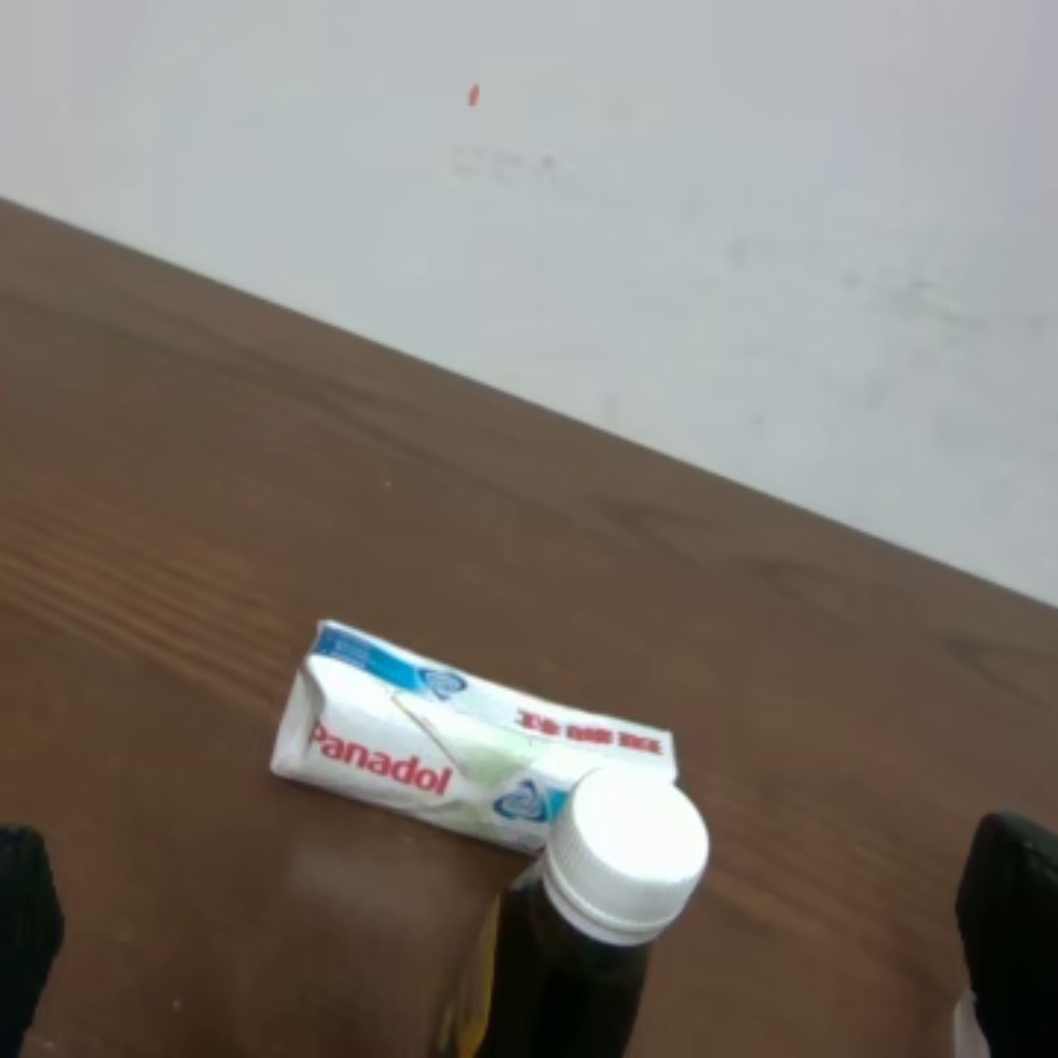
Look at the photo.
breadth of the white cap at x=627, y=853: 2.8cm
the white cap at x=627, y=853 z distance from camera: 18.3cm
